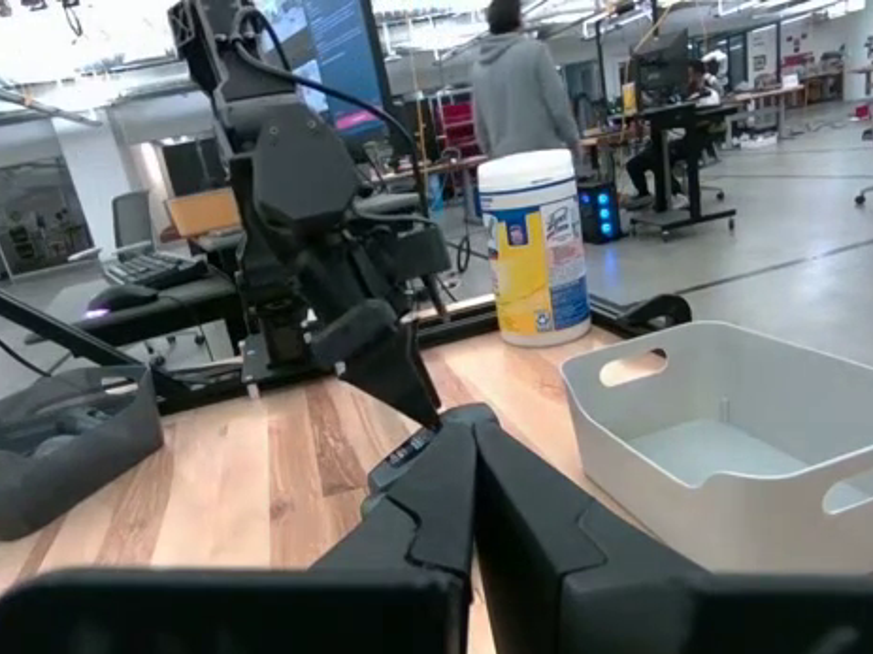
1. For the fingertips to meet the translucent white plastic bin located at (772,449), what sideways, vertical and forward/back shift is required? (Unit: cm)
23.9 centimetres to the right, then 16.3 centimetres down, then 27.5 centimetres forward
